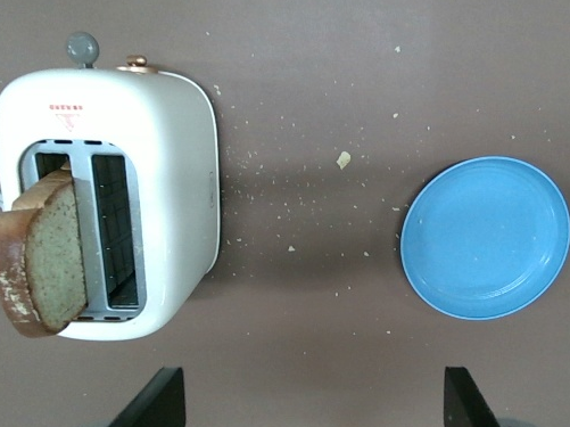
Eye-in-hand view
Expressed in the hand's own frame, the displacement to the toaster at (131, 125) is 14.7 cm left, 11.0 cm up and 17.0 cm forward.
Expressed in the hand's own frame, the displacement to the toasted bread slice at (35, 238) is 19.5 cm left, 3.2 cm up and 12.9 cm forward.
